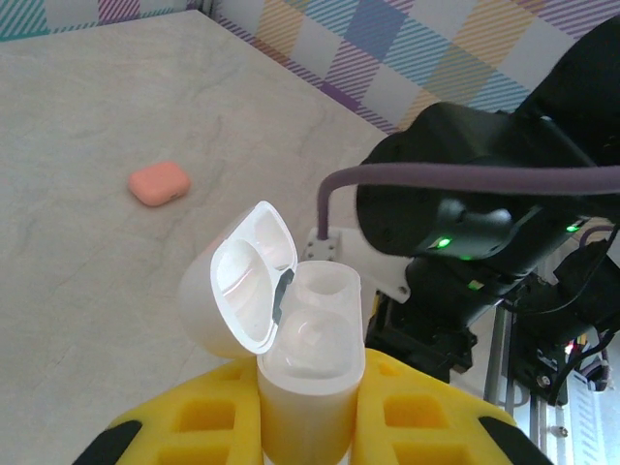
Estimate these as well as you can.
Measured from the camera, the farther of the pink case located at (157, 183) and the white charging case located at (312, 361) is the pink case.
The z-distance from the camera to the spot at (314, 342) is 7.9cm.
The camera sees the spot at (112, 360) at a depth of 28.8cm.
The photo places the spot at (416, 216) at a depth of 16.0cm.
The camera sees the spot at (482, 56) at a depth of 63.0cm.
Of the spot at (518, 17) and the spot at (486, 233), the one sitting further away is the spot at (518, 17).
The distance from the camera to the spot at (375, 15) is 67.0cm.
